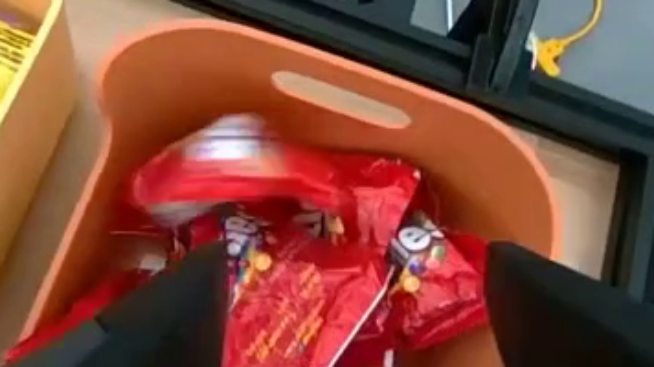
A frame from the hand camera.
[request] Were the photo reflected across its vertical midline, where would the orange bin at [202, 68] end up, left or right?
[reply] right
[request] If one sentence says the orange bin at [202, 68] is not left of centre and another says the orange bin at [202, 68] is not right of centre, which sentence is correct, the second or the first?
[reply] the second
